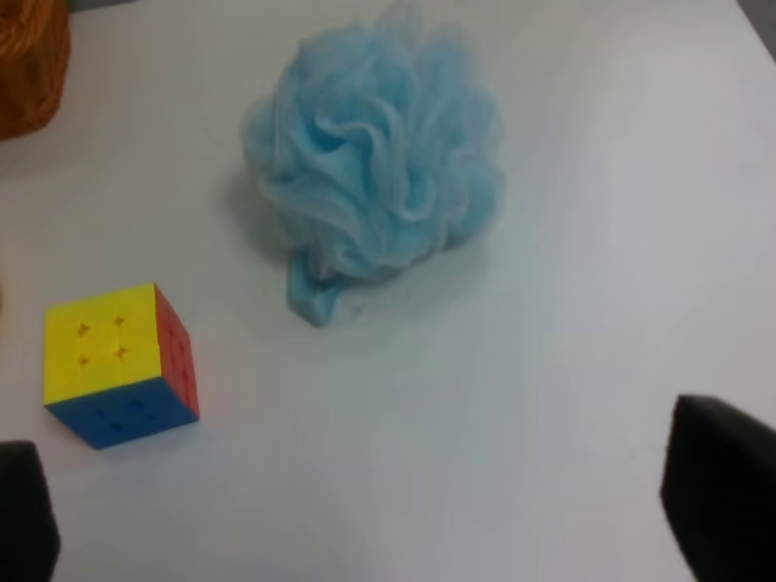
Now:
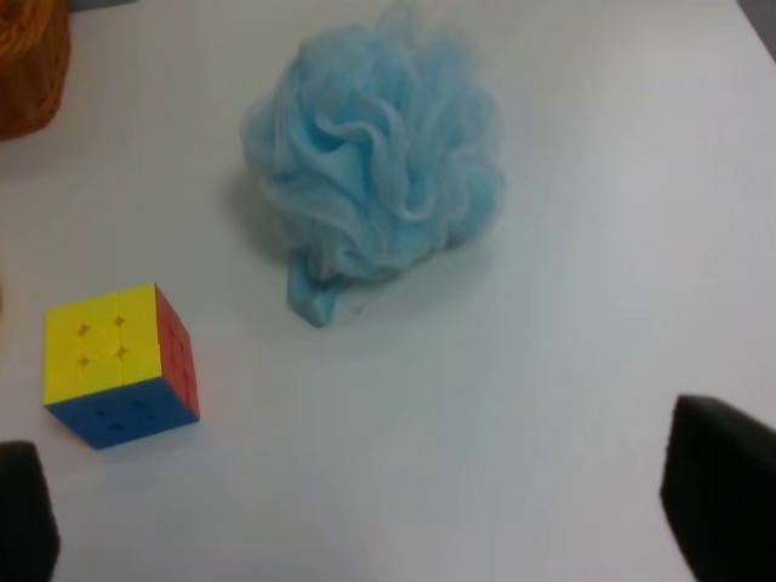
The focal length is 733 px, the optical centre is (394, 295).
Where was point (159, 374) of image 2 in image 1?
moved
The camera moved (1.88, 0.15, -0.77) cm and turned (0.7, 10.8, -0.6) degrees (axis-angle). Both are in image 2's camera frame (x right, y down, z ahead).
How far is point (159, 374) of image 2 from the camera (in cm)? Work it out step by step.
In image 1: it moved, so can't triangulate
Depth ≈ 28.2 cm
